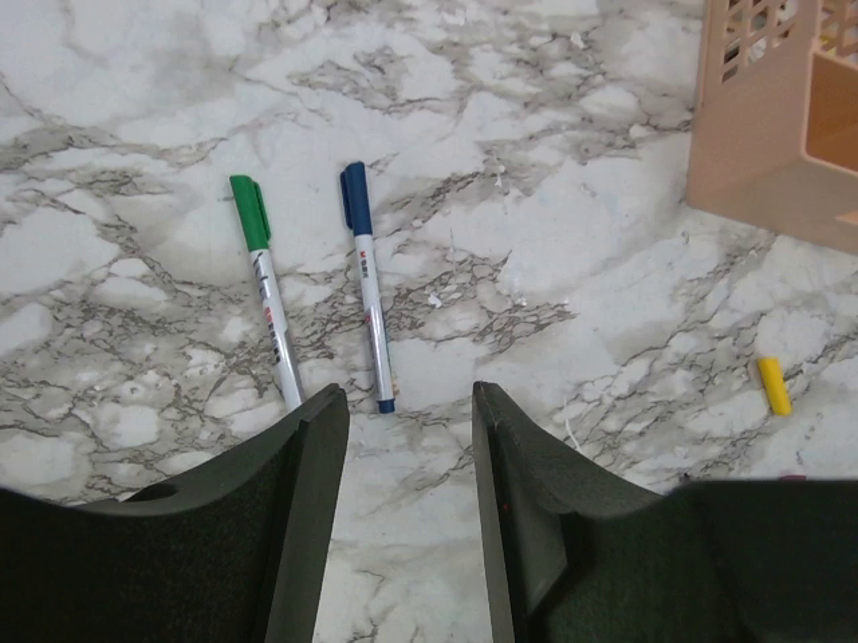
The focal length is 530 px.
- Which way should the end effector shift to line up with the blue-capped pen, left or right?
- left
- What is the projected distance from the fingertips to the blue-capped pen along the approach direction?
- ~126 millimeters
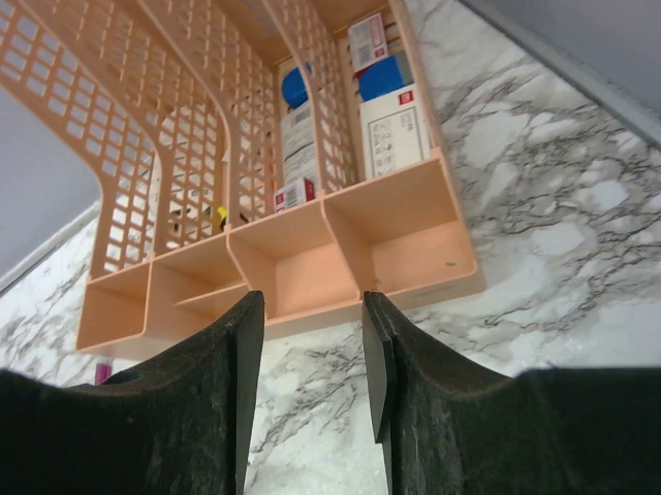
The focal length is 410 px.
- Which way should the end effector shift to line up with the peach organiser seen at 341,249, left or right?
- right
- What is the projected distance from the fingertips to the peach organiser seen at 341,249 along the approach direction?
- ~98 millimeters
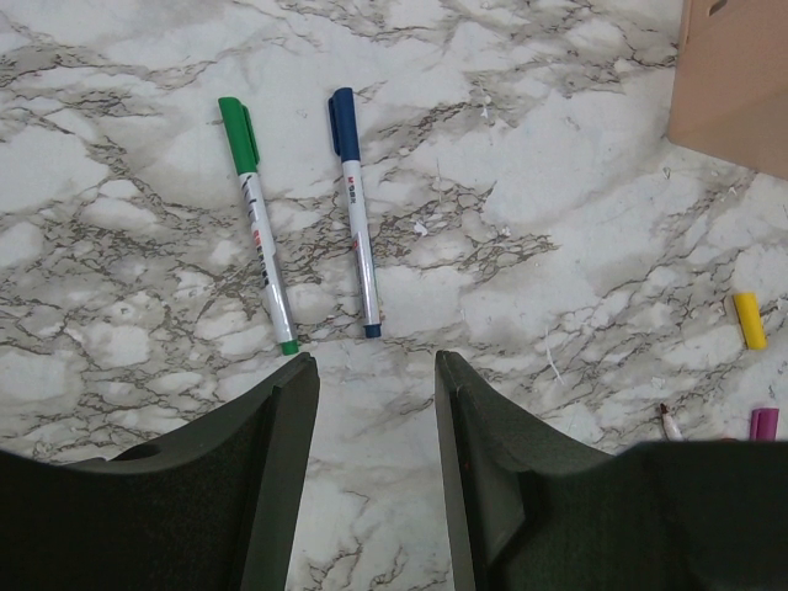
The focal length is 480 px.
- Which way should the end effector shift to line up with the green-capped pen seen at 255,222, left or right?
- left
- What is the projected distance from the fingertips to the yellow cap seen at 747,320 along the approach direction?
- ~121 millimeters
